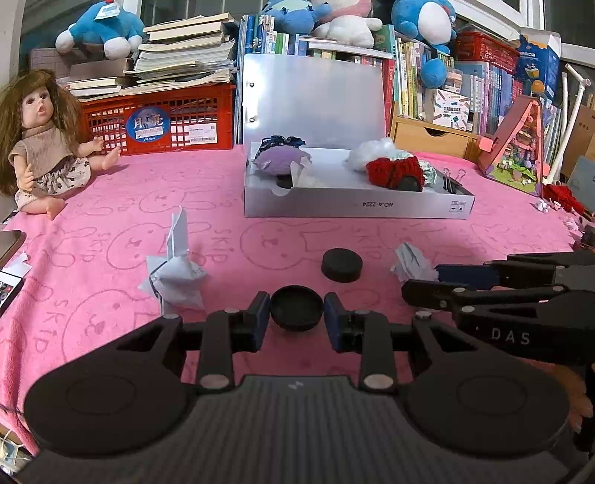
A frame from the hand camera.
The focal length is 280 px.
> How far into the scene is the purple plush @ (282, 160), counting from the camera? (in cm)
35.4 centimeters, roughly.
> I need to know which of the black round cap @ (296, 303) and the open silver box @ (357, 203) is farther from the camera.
The open silver box is the more distant one.
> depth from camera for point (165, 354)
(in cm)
I'd estimate 7.0 centimeters.
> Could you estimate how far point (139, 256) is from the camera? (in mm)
221 millimeters, roughly.
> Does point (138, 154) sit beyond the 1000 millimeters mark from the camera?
No
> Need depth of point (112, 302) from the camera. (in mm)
That's 171 millimeters.
